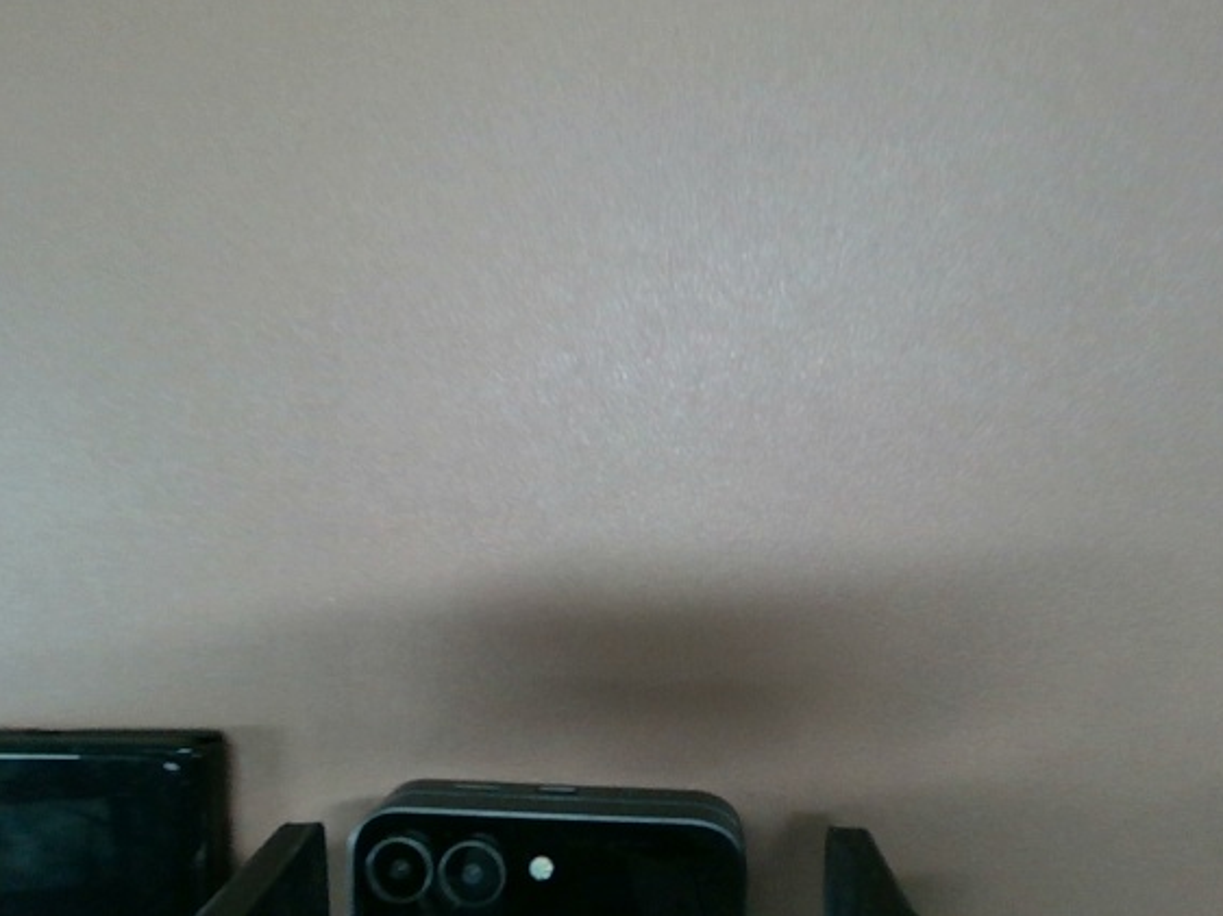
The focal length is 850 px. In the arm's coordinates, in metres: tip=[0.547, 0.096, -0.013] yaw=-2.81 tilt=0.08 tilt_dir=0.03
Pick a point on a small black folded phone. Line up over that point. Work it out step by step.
Small black folded phone: pixel (549, 910)
Where the gripper would land: (578, 846)
Offset right in the picture ≈ -0.003 m
Offset up in the picture ≈ -0.004 m
Picture right, in the arm's axes = (cos(yaw), sin(yaw)) = (cos(-2.81), sin(-2.81)) = (-0.946, -0.326)
Picture up, in the arm's axes = (-sin(yaw), cos(yaw)) = (0.326, -0.946)
Move = offset right × picture right + offset up × picture up = -0.003 × (-0.946, -0.326) + (-0.004) × (0.326, -0.946) = (0.002, 0.005) m
Target = tip + move = (0.547, 0.096) + (0.002, 0.005) = (0.549, 0.101) m
Length of the move = √(0.002² + 0.005²) = 0.005 m
Lined up to begin with (within 0.02 m)? 0.005 < 0.02, so yes
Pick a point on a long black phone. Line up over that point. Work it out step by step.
Long black phone: pixel (70, 853)
Where the gripper would land: (578, 846)
Offset right in the picture ≈ -0.095 m
Offset up in the picture ≈ 0.003 m
Picture right, in the arm's axes = (cos(yaw), sin(yaw)) = (cos(-2.81), sin(-2.81)) = (-0.946, -0.326)
Picture up, in the arm's axes = (-sin(yaw), cos(yaw)) = (0.326, -0.946)
Move = offset right × picture right + offset up × picture up = -0.095 × (-0.946, -0.326) + 0.003 × (0.326, -0.946) = (0.091, 0.028) m
Target = tip + move = (0.547, 0.096) + (0.091, 0.028) = (0.638, 0.124) m
Length of the move = √(0.091² + 0.028²) = 0.095 m
Lined up to begin with (within 0.02 m)? 0.095 ≥ 0.02, so no
